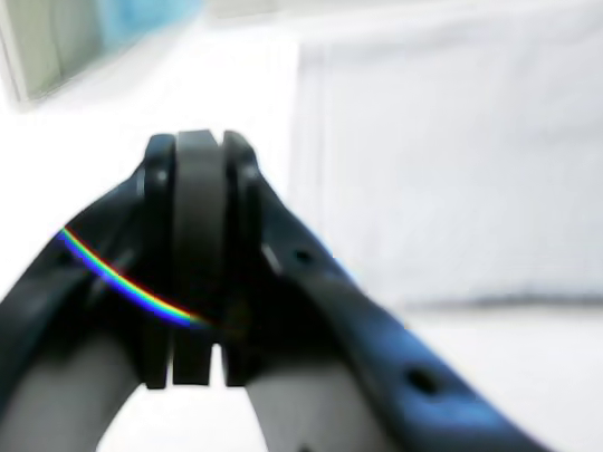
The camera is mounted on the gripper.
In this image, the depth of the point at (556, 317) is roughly 23.0 cm.
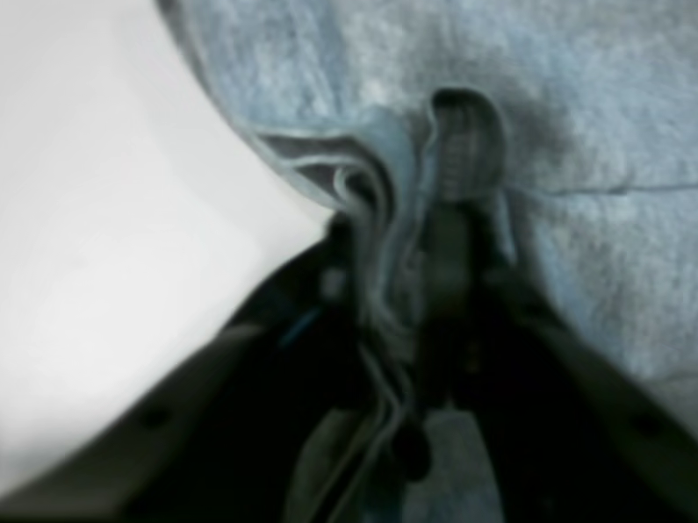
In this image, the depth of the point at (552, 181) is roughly 12.5 cm.
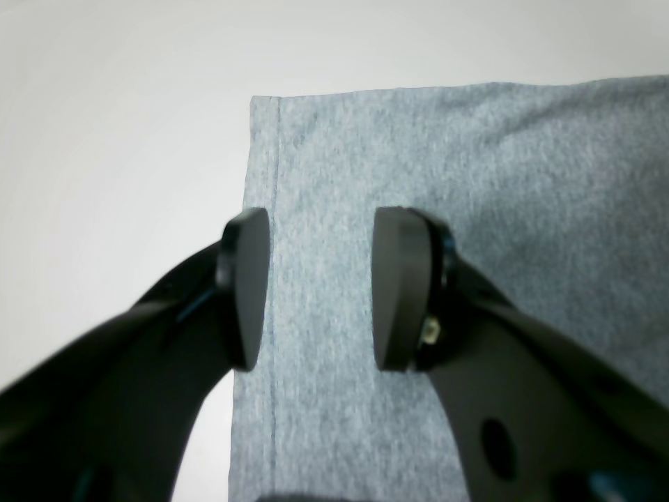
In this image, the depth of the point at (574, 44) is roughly 22.9 cm.
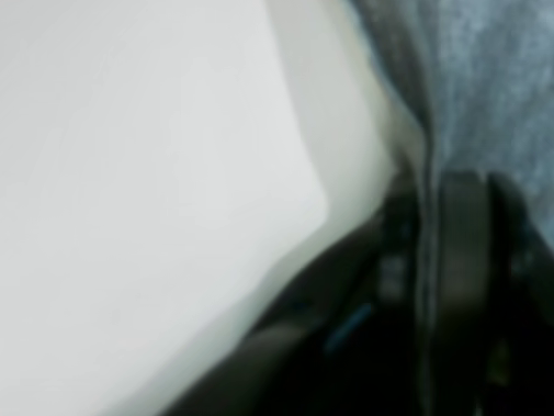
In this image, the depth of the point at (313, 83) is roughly 12.9 cm.
